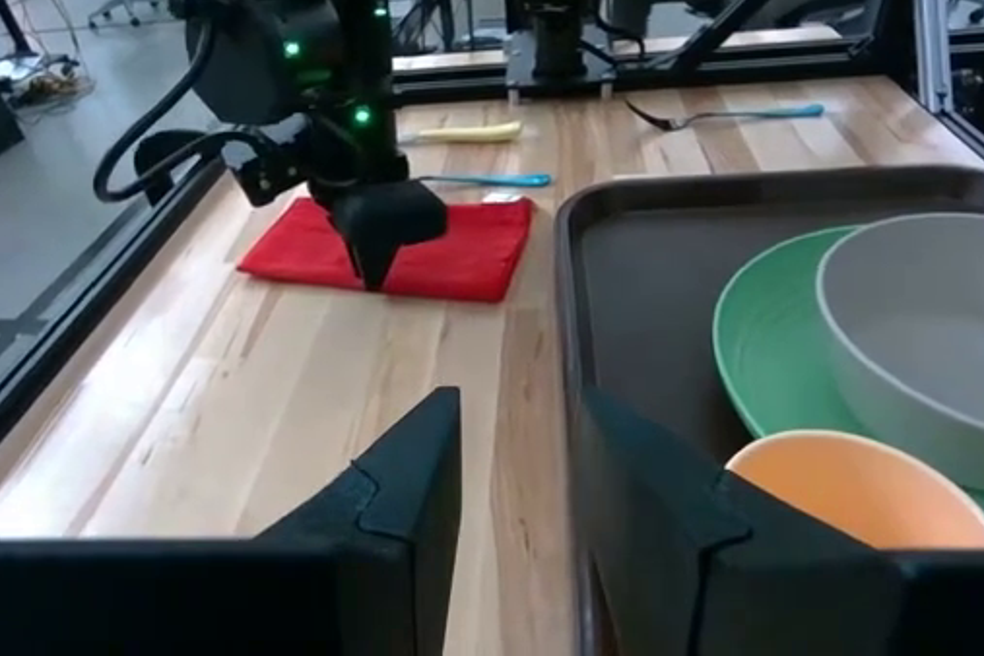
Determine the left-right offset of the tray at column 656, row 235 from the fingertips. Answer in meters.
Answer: right: 0.137 m
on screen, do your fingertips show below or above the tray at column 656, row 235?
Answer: below
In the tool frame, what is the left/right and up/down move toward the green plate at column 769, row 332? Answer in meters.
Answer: right: 0.170 m, down: 0.086 m
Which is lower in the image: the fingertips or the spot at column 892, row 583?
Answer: the spot at column 892, row 583
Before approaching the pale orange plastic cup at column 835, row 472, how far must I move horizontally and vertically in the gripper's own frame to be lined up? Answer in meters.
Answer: right: 0.125 m, down: 0.080 m
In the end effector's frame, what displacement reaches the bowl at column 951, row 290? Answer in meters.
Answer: right: 0.271 m, down: 0.057 m, forward: 0.251 m
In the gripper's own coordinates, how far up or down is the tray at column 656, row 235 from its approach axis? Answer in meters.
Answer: down: 0.059 m
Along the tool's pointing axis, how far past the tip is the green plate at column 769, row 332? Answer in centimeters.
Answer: 25.6 cm
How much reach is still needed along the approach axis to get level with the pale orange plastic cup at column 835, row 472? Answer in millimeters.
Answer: 102 mm
